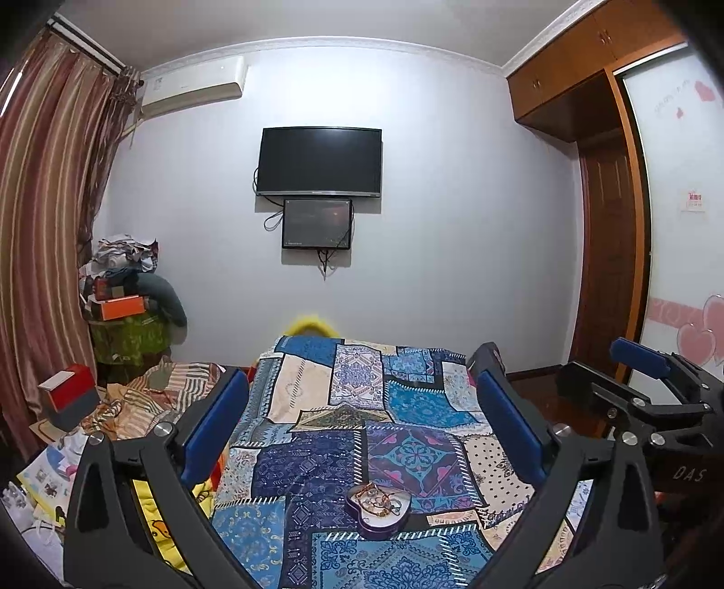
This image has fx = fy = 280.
- Can you tell how far the spot at (x=242, y=102) is from the camera? A rough figure will do.
- 1.4m.
- Can you tell how far the spot at (x=396, y=323) is from the camera? A rough figure will do.
- 1.7m.
- Can you tell how far the spot at (x=329, y=120) is from the camera? A rough figure will do.
- 1.5m.
- Can you tell how far the spot at (x=393, y=340) is from the camera? A rough figure will do.
- 1.8m.
- Can you tell how far the spot at (x=312, y=192) is from the camera? A rough figure will do.
- 1.5m.
- Can you tell how far the spot at (x=342, y=483) is from the camera? A rough figure will do.
- 0.4m.
- Give me the depth of the spot at (x=537, y=120). A rough figure will do.
- 1.5m.
- In the actual world, the spot at (x=329, y=120) is how far from the spot at (x=312, y=192)? A rough figure will do.
- 0.5m.
